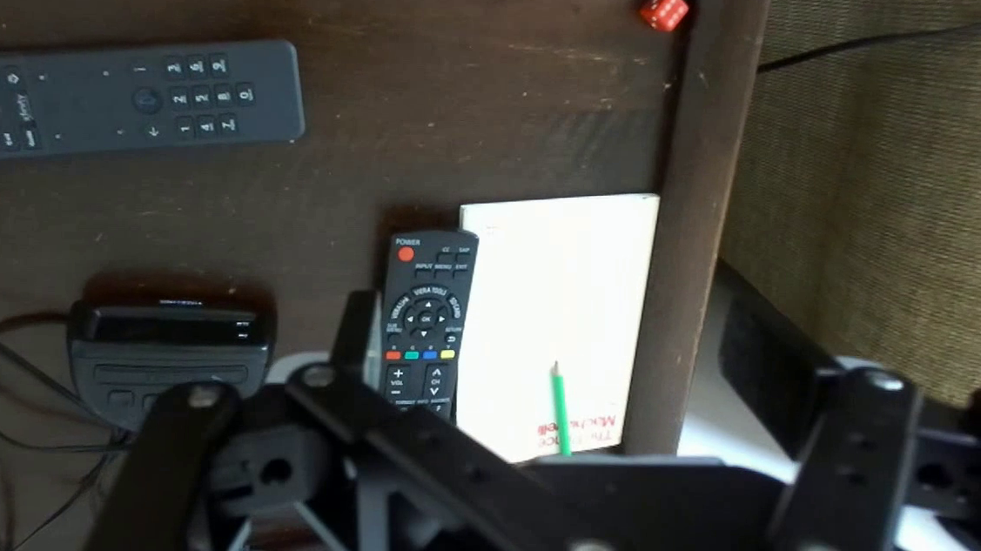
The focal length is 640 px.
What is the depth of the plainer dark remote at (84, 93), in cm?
27.0
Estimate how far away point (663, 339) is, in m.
0.411
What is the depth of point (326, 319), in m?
0.371
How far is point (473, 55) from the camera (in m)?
0.331
